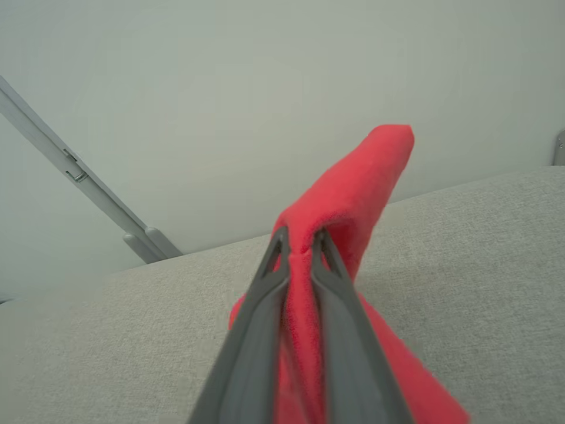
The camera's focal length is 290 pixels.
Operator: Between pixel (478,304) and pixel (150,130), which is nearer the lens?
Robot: pixel (478,304)
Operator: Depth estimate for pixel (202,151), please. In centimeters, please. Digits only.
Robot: 55.5
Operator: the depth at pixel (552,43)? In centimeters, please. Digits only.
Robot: 36.4
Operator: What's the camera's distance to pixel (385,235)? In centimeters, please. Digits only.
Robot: 26.6
